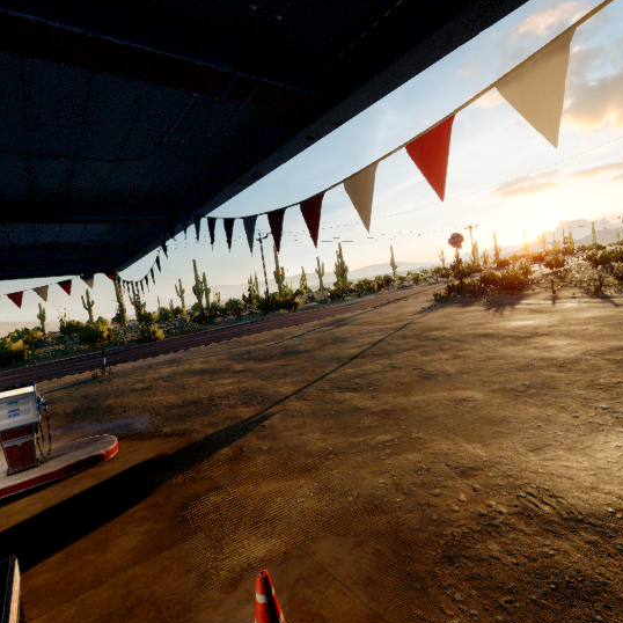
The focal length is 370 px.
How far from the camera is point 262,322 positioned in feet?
94.9

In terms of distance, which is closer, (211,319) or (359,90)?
(359,90)

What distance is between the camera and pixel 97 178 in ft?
13.4

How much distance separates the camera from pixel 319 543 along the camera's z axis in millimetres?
4291

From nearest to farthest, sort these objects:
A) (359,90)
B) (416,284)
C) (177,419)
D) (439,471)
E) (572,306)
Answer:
1. (359,90)
2. (439,471)
3. (177,419)
4. (572,306)
5. (416,284)

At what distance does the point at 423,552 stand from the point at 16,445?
7.34 meters

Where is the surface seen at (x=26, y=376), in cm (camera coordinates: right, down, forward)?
(-1342, 305, 1853)

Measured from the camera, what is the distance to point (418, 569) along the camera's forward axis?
370 centimetres

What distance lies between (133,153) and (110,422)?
8737mm

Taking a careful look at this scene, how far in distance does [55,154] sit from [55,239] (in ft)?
13.5

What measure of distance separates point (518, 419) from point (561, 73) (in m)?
6.51

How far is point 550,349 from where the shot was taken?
33.5 ft

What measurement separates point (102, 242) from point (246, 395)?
17.4ft

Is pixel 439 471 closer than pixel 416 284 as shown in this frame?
Yes

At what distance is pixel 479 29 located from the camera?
1763 millimetres

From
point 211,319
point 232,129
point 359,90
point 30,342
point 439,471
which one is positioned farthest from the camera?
point 30,342

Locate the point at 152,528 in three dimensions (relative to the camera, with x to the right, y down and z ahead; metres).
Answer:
(-2.08, 2.85, 5.17)

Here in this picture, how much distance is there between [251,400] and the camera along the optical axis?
10172 mm

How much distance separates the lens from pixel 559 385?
7.55 metres

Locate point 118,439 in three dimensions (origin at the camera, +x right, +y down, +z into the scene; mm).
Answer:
(-4368, 2905, 8892)

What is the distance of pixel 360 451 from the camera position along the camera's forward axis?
634 cm

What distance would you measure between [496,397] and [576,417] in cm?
160

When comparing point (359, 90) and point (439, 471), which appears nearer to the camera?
point (359, 90)
